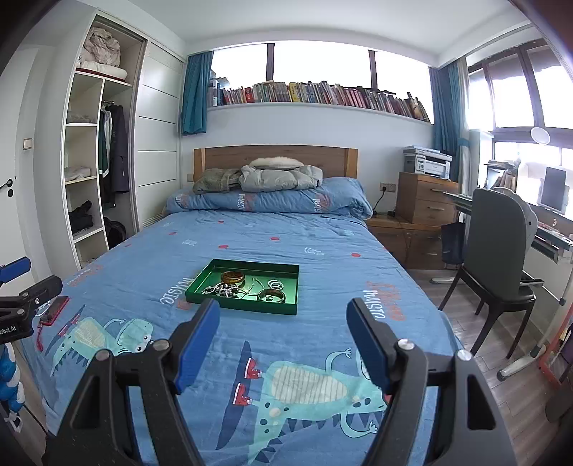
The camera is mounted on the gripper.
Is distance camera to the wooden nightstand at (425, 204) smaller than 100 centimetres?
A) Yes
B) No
B
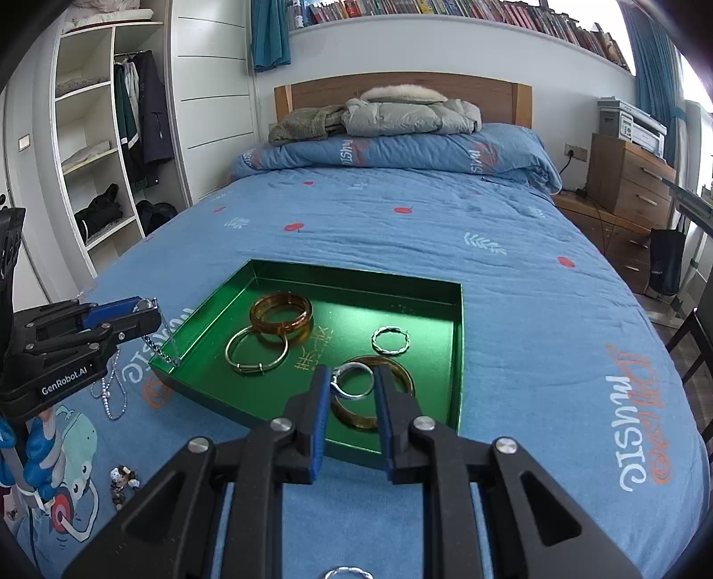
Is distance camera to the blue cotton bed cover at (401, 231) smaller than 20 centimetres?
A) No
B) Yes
A
